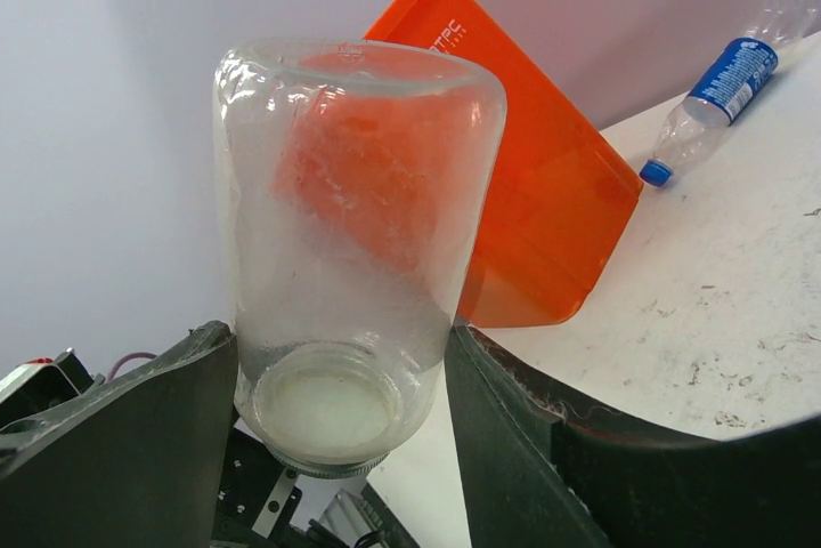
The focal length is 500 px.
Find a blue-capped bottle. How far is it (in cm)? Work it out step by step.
Location: (699, 120)
Opposite edges: (704, 75), (745, 106)
Size in the image = √((745 - 704)² + (106 - 75)²) = 51 px
True size ≈ 5.5 cm
Depth = focal length × true size / size in the image = 500 × 5.5 / 51 = 53.9 cm
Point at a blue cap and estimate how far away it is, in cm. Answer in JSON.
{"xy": [656, 171], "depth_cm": 57.0}
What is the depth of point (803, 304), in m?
0.35
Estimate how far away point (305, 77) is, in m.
0.10
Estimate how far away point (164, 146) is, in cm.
73.7
